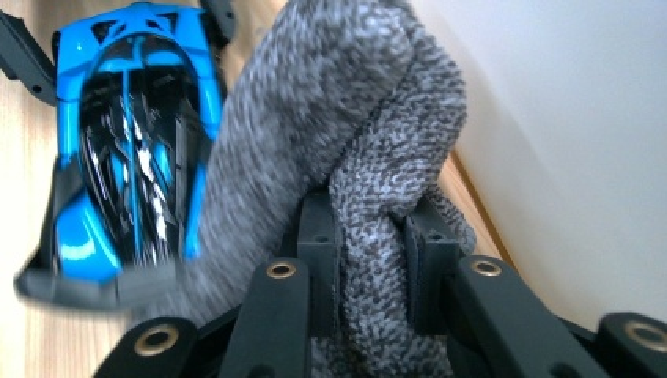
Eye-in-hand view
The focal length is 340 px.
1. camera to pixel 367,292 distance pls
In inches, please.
Close to 3.0 in.
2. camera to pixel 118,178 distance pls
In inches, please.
Close to 4.7 in.
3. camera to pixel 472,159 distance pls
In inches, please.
Close to 6.3 in.
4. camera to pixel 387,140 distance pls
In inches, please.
Close to 3.1 in.
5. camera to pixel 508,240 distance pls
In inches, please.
Close to 5.7 in.
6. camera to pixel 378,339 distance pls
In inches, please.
Close to 3.0 in.
